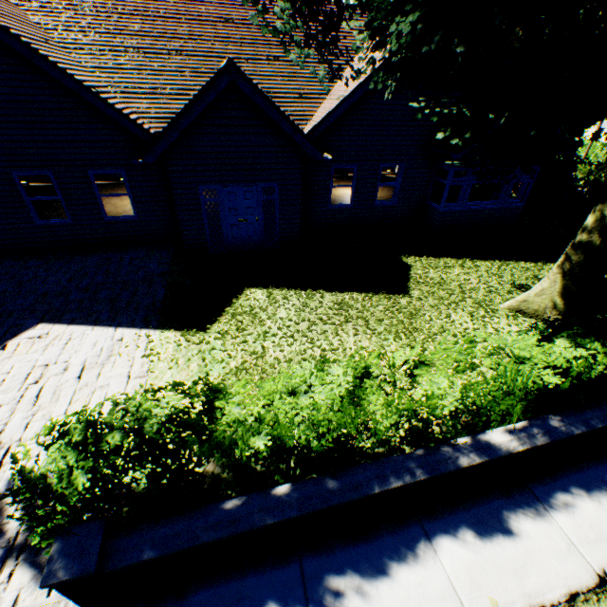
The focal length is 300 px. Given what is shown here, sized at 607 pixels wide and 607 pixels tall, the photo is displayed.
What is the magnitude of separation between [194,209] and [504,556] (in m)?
10.5

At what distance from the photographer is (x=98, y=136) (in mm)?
9055

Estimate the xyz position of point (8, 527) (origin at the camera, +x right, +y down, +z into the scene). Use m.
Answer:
(-3.82, 2.90, 3.92)

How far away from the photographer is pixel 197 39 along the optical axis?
10672 mm

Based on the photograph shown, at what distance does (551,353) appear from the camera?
442cm

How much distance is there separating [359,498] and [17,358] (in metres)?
7.26

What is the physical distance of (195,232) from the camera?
10234mm

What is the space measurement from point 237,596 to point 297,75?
13908mm

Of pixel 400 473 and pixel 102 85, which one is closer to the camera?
pixel 400 473

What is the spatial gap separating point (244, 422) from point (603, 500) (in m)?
5.21

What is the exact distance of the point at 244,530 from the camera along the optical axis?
131 inches

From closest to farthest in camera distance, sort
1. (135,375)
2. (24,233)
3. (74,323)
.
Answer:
(135,375) < (74,323) < (24,233)

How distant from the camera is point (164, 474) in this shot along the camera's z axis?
2.99 meters

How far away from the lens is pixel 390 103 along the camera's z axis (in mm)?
10633

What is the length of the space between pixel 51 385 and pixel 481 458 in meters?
7.40

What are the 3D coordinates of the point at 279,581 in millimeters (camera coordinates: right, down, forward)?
(-278, 3196, 3484)

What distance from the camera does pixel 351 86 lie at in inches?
391

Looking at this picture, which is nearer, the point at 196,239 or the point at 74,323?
the point at 74,323

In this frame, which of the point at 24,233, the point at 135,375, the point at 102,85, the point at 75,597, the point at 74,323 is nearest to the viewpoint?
the point at 75,597

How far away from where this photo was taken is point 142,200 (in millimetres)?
10312

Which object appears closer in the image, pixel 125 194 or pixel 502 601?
pixel 502 601

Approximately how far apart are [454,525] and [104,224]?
12283mm

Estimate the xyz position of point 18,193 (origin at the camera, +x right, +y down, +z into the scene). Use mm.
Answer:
(-8760, -3367, 9328)
